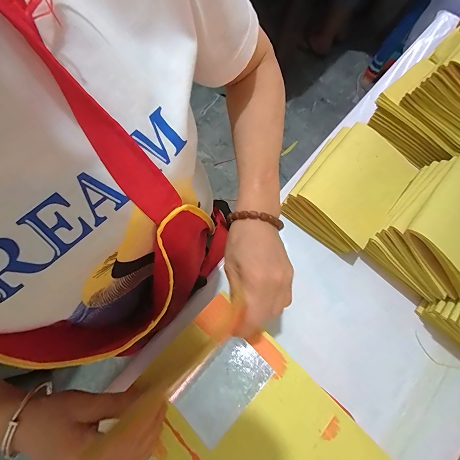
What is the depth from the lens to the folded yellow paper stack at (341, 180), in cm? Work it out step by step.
Edges: (385, 140), (314, 237)
Physical size across the line of sight ≈ 18.1 cm
Size in the image = sqrt((385 - 314)^2 + (237 - 140)^2) = 120 px
Focal length ≈ 280 px
Depth = focal length * physical size / size in the image = 280 * 18.1 / 120 = 42.2 cm
